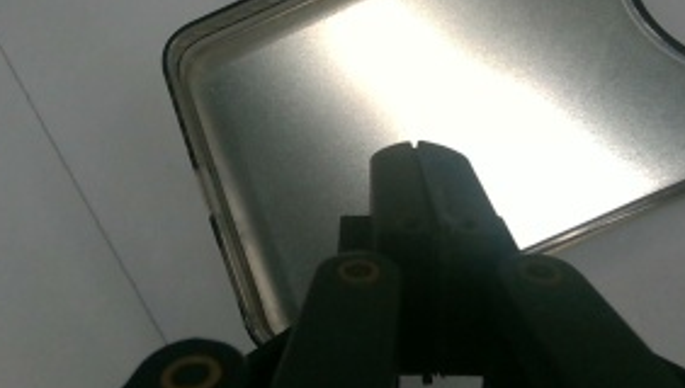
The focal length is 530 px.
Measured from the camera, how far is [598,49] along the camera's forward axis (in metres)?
0.109

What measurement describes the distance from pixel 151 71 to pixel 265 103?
3.9 cm

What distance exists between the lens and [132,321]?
0.117 m

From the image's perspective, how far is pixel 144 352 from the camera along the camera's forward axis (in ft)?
0.378

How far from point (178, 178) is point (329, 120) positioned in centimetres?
4.0

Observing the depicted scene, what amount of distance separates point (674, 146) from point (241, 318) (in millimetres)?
92

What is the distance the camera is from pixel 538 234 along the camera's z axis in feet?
0.328

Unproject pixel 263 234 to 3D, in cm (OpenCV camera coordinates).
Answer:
(-1.6, 0.8, 10.8)

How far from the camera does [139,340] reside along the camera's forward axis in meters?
0.116

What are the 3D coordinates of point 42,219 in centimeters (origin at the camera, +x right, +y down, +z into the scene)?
(-7.0, 0.6, 12.6)

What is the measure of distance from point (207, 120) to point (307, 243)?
0.037m

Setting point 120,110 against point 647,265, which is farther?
point 120,110

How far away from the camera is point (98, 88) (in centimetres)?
13.1

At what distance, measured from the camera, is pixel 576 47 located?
0.360 feet

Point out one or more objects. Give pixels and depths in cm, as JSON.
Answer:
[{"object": "phone case", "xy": [484, 100], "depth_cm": 10.9}]

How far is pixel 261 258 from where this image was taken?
0.343 feet

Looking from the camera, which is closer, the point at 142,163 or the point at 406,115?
the point at 406,115

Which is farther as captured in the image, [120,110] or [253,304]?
[120,110]
